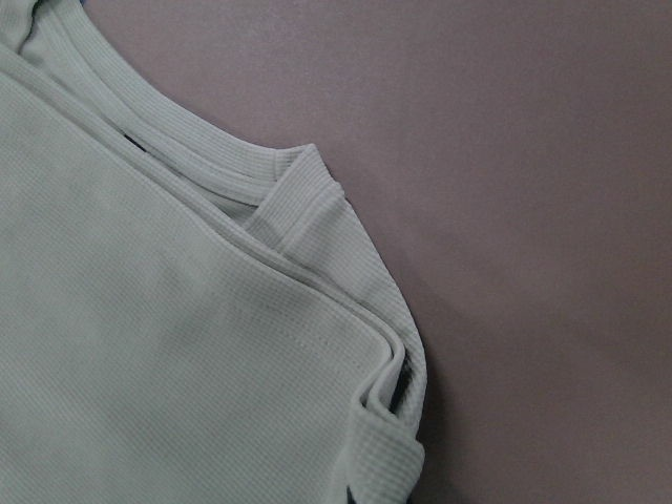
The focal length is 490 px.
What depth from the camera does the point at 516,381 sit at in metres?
0.184

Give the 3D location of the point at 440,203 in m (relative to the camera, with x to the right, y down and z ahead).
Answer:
(0.042, -0.019, 0.196)

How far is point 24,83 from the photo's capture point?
24.1 cm

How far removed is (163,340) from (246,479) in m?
0.069

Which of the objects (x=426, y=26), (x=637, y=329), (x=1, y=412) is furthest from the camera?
(x=1, y=412)

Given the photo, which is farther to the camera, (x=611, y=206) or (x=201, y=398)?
(x=201, y=398)

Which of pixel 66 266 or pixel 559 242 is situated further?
pixel 66 266

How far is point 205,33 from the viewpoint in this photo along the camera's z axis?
227mm

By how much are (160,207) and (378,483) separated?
0.150 meters

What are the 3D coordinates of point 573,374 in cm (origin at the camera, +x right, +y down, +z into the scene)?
(8.8, 4.6, 18.0)

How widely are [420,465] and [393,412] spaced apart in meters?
0.032

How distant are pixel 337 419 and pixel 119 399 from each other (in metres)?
0.101

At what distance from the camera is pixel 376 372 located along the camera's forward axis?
0.589 ft

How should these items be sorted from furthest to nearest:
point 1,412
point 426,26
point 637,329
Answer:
point 1,412
point 426,26
point 637,329

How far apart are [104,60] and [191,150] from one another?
2.65 inches

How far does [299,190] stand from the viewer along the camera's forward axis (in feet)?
0.677

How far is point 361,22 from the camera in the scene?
0.692 feet

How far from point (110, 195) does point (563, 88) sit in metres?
0.203

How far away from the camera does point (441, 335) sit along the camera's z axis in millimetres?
191

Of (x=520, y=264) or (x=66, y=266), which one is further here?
(x=66, y=266)

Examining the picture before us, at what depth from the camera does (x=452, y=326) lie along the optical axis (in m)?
0.191

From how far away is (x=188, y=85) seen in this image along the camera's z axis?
226 millimetres

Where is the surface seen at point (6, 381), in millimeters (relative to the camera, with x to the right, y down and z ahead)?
(-158, 63, 231)
